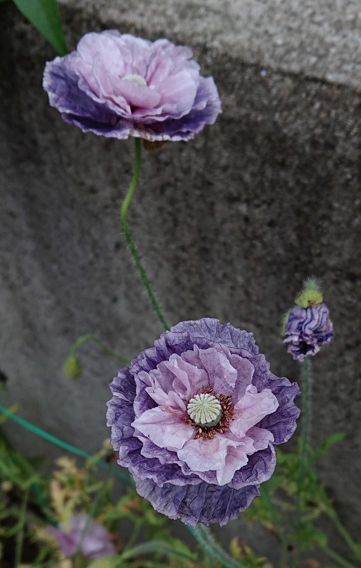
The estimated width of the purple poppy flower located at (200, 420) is 6.9 cm.
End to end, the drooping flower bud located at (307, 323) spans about 3.2 cm.
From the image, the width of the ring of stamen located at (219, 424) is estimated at 1.8 cm.
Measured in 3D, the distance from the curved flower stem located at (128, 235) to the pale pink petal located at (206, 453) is 9.4 cm.
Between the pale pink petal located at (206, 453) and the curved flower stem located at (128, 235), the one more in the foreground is the pale pink petal.
